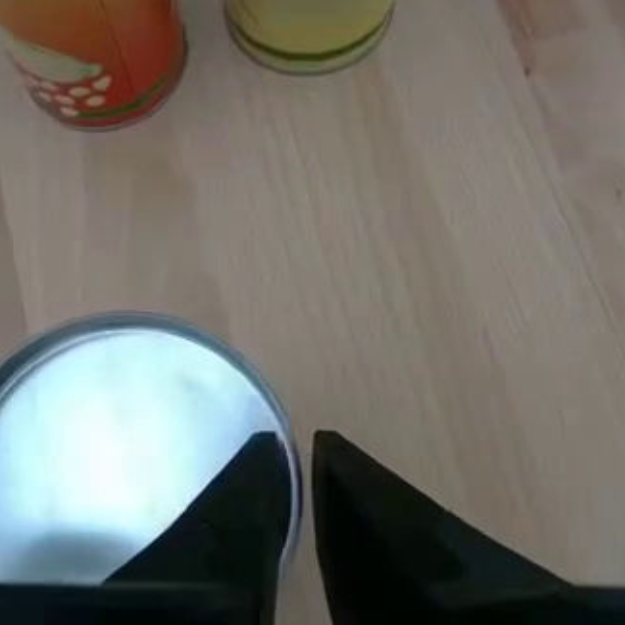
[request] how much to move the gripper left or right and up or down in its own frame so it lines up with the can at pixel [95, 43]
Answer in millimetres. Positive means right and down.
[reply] -55, -79
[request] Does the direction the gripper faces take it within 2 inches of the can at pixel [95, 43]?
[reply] no
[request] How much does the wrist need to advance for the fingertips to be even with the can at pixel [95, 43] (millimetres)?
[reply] 123
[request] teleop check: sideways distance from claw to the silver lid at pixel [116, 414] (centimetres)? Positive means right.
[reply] -3.2
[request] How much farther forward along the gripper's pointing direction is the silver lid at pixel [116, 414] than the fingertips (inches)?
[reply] 0.3
